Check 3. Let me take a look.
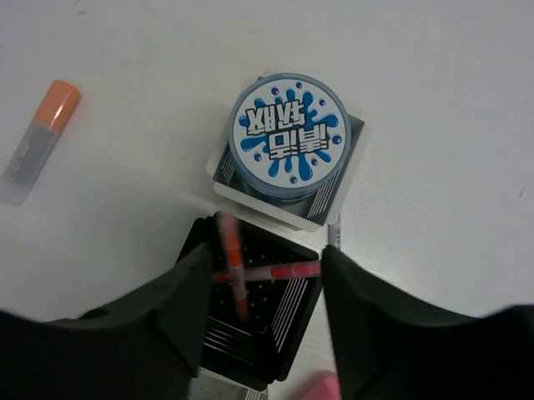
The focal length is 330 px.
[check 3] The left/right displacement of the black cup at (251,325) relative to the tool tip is 1.6 cm left.
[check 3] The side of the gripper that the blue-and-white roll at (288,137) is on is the right.
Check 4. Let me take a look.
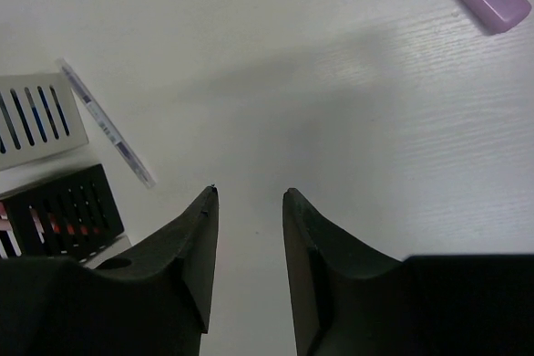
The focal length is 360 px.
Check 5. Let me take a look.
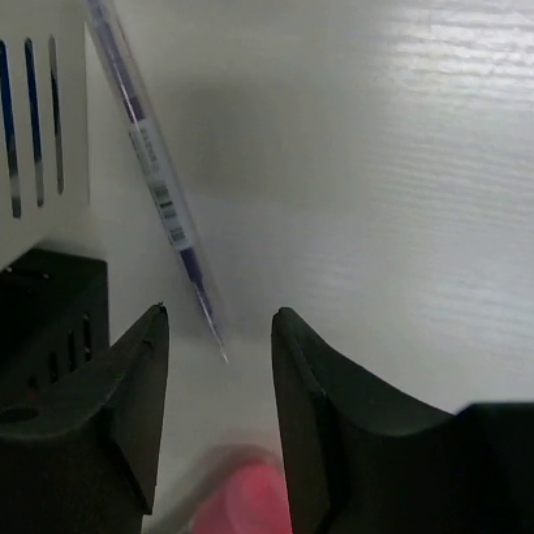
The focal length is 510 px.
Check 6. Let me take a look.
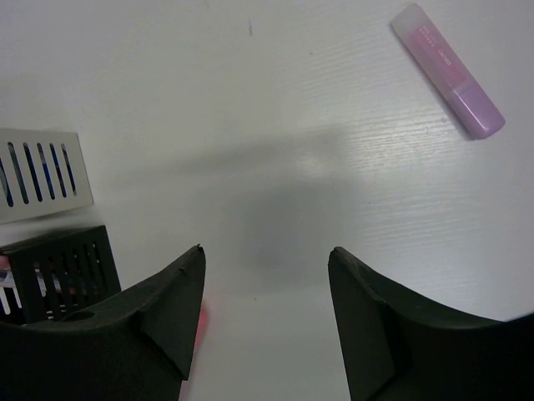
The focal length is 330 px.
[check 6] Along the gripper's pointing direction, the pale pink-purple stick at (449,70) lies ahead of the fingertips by 15.6 cm.
